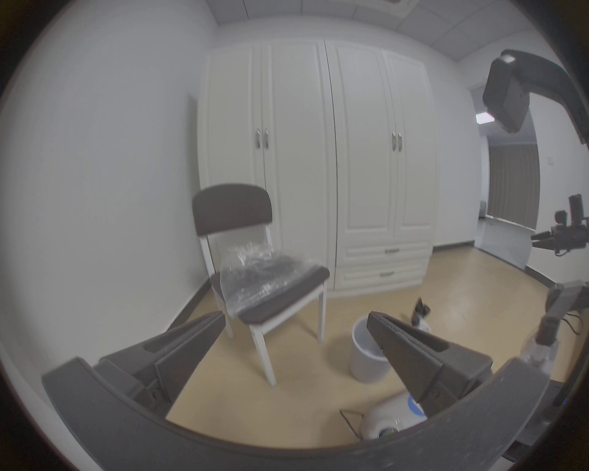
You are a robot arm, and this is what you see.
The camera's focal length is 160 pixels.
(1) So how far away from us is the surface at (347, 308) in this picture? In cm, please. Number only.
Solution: 95.8
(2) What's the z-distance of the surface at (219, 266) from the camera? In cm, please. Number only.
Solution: 97.5
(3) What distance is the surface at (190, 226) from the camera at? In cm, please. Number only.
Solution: 104.3
